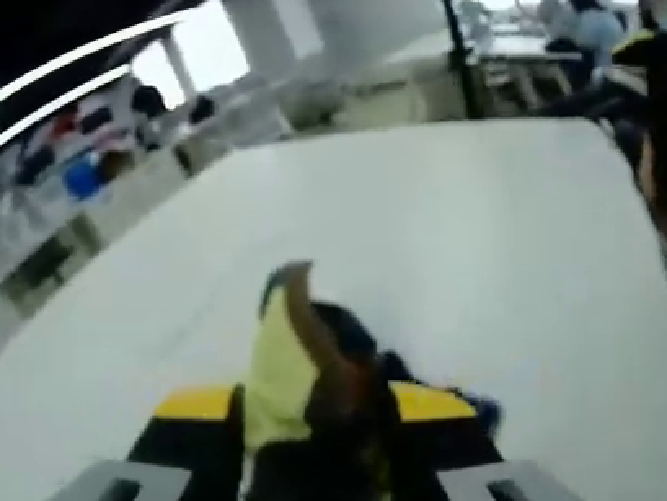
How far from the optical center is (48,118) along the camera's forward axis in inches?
163.75

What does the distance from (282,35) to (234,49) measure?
127.2cm

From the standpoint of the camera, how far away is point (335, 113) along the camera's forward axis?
3.626m

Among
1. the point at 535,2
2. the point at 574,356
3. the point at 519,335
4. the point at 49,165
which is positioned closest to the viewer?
the point at 574,356

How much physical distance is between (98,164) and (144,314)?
6.699 ft

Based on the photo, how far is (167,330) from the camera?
1.487ft

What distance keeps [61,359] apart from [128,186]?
1874mm

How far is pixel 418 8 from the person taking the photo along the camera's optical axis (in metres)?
3.664

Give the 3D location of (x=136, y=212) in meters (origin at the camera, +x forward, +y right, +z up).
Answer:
(2.069, -1.331, 0.248)

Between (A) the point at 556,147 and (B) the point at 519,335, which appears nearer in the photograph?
(B) the point at 519,335

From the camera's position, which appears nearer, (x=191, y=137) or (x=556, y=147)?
(x=556, y=147)

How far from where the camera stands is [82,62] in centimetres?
398.9

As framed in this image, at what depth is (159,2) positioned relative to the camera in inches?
144.12

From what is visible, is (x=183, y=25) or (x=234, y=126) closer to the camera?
(x=234, y=126)

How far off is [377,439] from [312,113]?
365.5 cm

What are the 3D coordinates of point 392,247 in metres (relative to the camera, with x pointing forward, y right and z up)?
(0.453, 0.077, 0.004)

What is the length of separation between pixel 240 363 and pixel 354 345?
0.576 feet

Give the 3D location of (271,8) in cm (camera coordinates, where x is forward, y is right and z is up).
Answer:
(342.7, -70.6, 292.9)

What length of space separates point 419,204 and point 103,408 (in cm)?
54.0

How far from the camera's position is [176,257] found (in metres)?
0.640

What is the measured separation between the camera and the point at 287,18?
3.573m

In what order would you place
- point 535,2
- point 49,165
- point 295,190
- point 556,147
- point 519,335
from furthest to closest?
point 49,165, point 535,2, point 295,190, point 556,147, point 519,335

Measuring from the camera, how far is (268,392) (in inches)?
8.48
